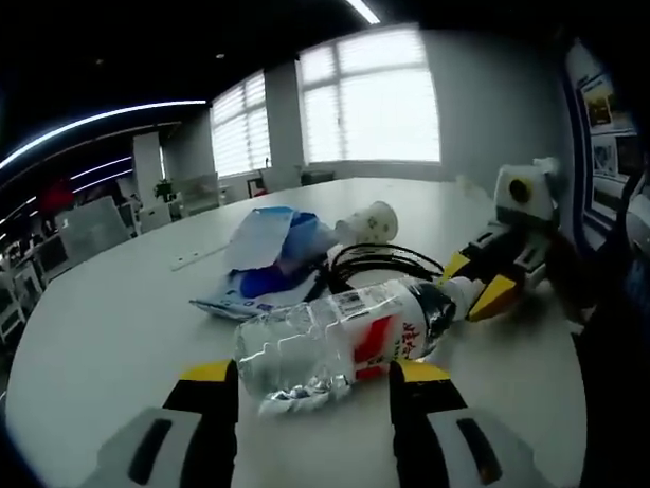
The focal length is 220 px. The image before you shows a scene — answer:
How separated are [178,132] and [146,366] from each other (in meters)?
6.716

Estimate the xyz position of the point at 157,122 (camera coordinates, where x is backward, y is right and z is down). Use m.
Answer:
(-3.730, -4.064, -3.094)

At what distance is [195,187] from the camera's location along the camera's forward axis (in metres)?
2.315

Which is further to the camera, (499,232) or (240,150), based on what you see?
(240,150)

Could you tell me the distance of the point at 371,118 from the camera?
7.557 feet

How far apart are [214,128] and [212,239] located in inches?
185.92

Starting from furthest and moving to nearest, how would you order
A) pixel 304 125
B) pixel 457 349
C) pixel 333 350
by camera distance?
pixel 304 125
pixel 457 349
pixel 333 350

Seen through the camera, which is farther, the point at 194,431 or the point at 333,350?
the point at 333,350

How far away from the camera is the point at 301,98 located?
266.9 cm

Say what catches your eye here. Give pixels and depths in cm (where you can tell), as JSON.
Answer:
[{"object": "white table", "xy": [112, 308]}, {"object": "clear plastic water bottle", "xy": [340, 342]}, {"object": "white paper cup", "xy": [368, 221], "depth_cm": 32.9}, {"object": "black cable", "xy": [372, 260]}, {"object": "blue-and-white plastic bag", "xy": [266, 250], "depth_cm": 24.4}]

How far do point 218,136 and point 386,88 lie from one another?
346.8 centimetres

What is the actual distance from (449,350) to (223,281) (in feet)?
0.895

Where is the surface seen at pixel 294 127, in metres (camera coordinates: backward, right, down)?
(-2.854, -0.418, -1.655)

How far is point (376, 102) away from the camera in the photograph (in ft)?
7.179

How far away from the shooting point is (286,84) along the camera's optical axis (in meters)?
2.667

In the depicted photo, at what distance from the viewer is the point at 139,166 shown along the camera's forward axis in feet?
13.000

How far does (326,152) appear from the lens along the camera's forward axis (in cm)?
280.6

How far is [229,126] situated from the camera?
143.88 inches
